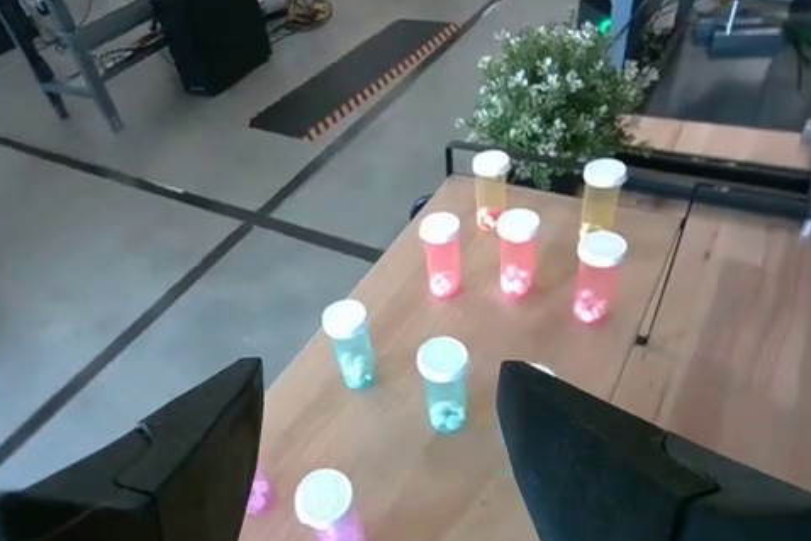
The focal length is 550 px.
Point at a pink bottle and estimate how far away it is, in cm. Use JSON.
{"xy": [603, 245], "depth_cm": 33.7}
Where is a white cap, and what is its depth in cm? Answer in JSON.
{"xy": [324, 490], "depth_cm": 25.2}
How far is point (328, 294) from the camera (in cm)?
186.6
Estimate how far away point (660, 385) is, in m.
0.48
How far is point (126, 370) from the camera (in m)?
1.78
